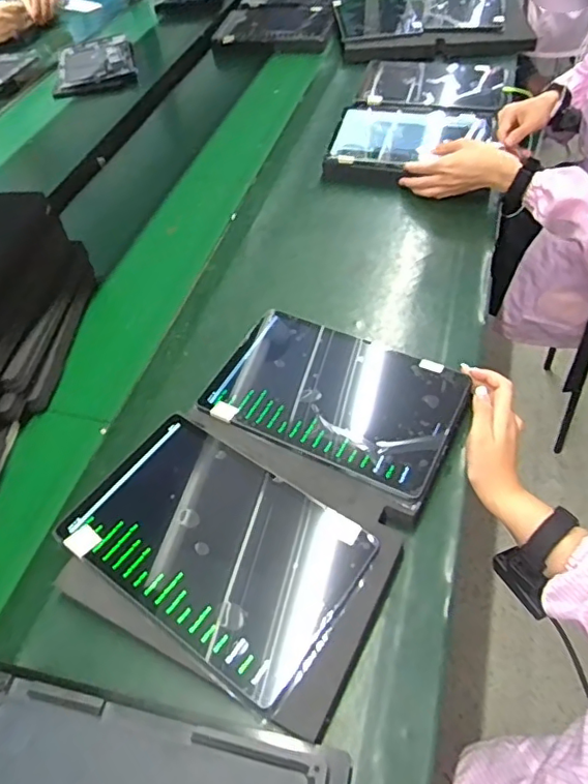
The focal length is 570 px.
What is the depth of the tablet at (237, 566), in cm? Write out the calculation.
Opposite edges: (90, 493), (327, 637)
Physical size ≈ 24.7 cm
Size in pixels = √((327 − 90)² + (637 − 493)²) = 277 px
Depth = focal length × physical size / size in pixels = 570 × 24.7 / 277 = 50.8 cm
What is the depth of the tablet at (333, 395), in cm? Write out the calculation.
Opposite edges: (234, 352), (446, 446)
Physical size ≈ 25.1 cm
Size in pixels = √((446 − 234)² + (446 − 352)²) = 232 px
Depth = focal length × physical size / size in pixels = 570 × 25.1 / 232 = 61.7 cm
